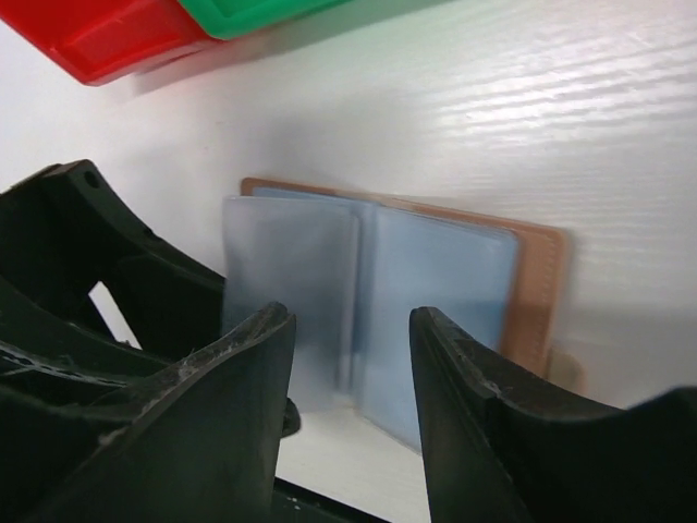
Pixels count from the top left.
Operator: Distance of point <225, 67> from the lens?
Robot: Point <225, 67> lies at roughly 241 millimeters from the camera.
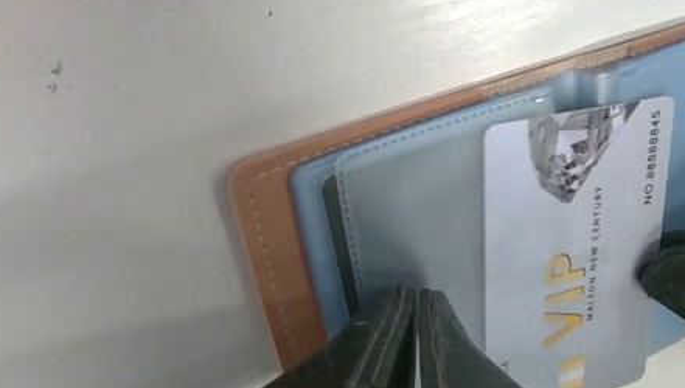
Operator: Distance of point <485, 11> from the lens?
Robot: Point <485, 11> lies at roughly 141 millimeters from the camera.
